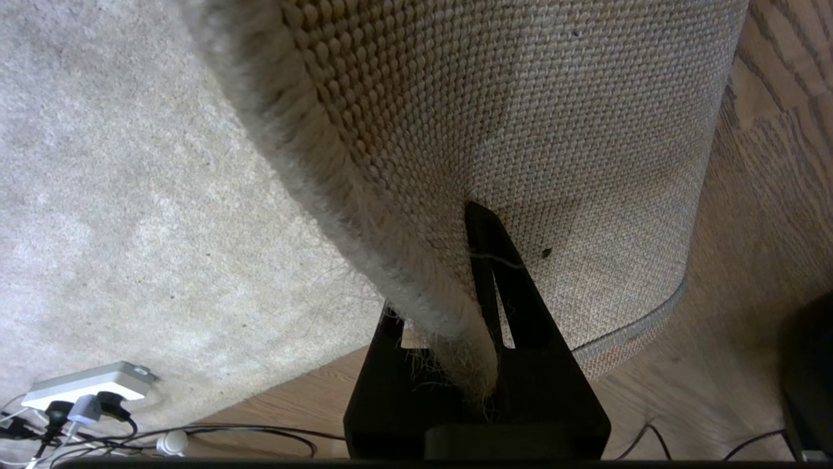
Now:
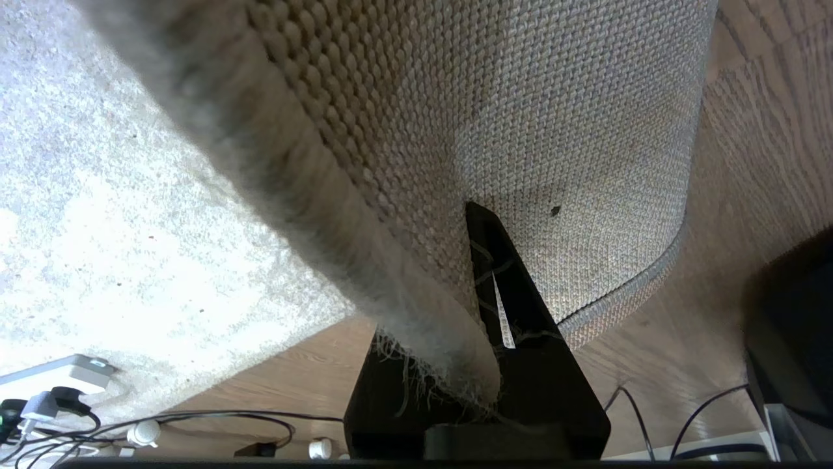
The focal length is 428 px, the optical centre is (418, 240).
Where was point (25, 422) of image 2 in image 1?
[71, 424]
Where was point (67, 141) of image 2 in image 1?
[149, 166]
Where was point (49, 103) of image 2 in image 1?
[139, 133]
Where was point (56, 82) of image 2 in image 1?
[149, 116]
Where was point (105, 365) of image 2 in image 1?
[147, 373]
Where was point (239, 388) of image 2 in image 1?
[268, 403]
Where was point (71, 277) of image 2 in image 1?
[131, 288]
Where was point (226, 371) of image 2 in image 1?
[259, 386]
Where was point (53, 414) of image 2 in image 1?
[96, 418]
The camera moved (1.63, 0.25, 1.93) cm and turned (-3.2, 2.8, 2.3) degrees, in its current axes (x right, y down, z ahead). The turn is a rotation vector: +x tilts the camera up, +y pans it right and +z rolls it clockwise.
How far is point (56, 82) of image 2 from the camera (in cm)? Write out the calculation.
In image 1: (149, 116)
Lens distortion: small
Without the rotation = (149, 116) rotated by (3.2, -2.8, -2.3) degrees = (108, 97)
Disparity in x = 108 - 56 = 52 px
Pixels from centre = 108 - 418 = -310 px
Depth = (focal length · move right - pixels from centre · move ahead) / disparity = (428 · 1.63 - (-310) · 1.93) / 52 = (697.64 - (-598.3)) / 52 = 1295.94 / 52 = 24.9 cm
